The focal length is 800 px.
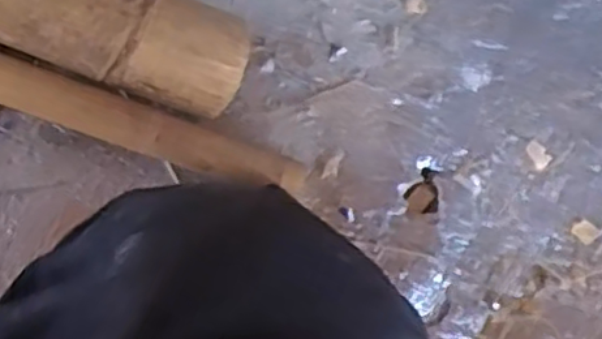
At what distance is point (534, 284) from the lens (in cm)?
64.7

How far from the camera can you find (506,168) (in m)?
0.683

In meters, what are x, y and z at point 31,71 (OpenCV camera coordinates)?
(-0.211, -0.078, 0.606)

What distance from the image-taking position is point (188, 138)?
59.8cm

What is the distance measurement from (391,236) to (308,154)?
0.307ft

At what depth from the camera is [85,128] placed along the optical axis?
61.0 centimetres

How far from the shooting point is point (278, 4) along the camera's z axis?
70.8 centimetres

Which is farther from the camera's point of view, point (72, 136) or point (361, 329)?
point (72, 136)

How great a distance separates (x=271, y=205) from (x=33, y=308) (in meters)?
0.165

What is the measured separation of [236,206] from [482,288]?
0.243 meters

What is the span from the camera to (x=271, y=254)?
0.474 meters

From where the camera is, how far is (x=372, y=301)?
0.489m

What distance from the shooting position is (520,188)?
679mm

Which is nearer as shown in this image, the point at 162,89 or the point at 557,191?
the point at 162,89

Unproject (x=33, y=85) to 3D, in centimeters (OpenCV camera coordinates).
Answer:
(-20.9, -6.6, 60.3)

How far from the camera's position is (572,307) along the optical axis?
2.114 ft

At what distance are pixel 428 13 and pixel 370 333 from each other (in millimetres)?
349

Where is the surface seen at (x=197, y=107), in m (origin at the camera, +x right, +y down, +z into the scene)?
(-0.081, -0.048, 0.616)

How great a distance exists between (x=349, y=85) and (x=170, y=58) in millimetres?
173

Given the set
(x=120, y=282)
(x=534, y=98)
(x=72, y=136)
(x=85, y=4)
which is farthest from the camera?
(x=534, y=98)

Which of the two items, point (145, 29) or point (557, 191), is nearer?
point (145, 29)

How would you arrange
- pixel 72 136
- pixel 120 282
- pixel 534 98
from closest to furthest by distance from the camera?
pixel 120 282 < pixel 72 136 < pixel 534 98

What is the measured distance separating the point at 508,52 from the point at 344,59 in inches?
5.47
